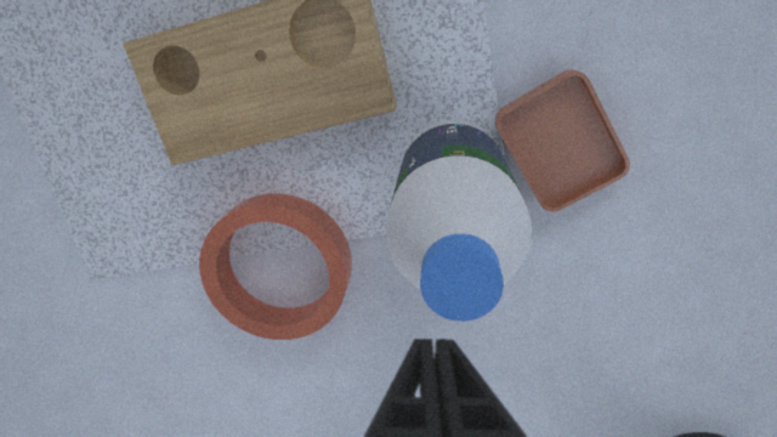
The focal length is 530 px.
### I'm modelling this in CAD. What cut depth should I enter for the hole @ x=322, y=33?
Approximately 0.010 metres

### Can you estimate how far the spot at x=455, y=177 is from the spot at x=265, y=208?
Approximately 0.154 metres

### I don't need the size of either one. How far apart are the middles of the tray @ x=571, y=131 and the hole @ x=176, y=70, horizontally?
Approximately 0.232 metres

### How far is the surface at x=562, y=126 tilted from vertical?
Approximately 90°

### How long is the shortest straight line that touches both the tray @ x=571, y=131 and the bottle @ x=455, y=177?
Approximately 0.004 metres

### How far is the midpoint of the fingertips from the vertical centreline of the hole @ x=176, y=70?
Approximately 0.161 metres

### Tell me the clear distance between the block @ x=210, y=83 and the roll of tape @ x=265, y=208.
Approximately 0.035 metres

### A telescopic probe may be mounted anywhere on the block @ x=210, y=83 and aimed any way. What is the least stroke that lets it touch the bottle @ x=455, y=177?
Approximately 0.021 metres

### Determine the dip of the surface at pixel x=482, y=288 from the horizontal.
Approximately 0°

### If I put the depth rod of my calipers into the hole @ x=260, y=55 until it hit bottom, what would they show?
Approximately 0.003 metres

